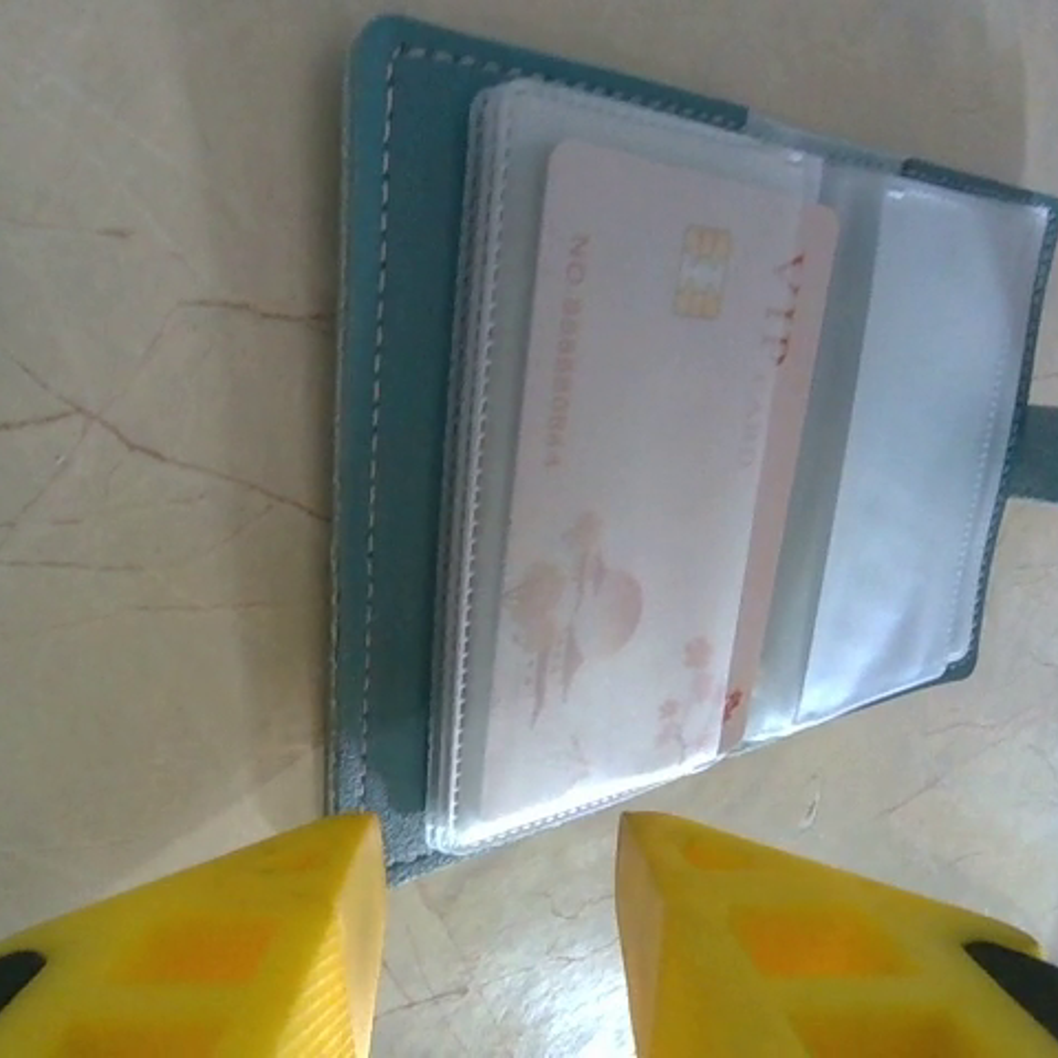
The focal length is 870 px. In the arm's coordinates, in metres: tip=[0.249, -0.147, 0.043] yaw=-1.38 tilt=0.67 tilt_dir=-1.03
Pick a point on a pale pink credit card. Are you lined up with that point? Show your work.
Pale pink credit card: at (638, 486)
Going straight down, the gripper lands at: (393, 775)
Gap right in the image ≈ 0.034 m
Gap up in the image ≈ 0.034 m
Image right, in the arm's axes = (cos(yaw), sin(yaw)) = (cos(-1.38), sin(-1.38)) = (0.190, -0.982)
Image up, in the arm's axes = (-sin(yaw), cos(yaw)) = (0.982, 0.190)
Move = gap right · image right + gap up · image up = 0.034 · (0.190, -0.982) + 0.034 · (0.982, 0.190) = (0.040, -0.027) m
Target = tip + move = (0.249, -0.147) + (0.040, -0.027) = (0.289, -0.174) m
Distance to move = √(0.040² + (-0.027)²) = 0.048 m
Lined up (within 0.02 m)? 0.048 ≥ 0.02, so no
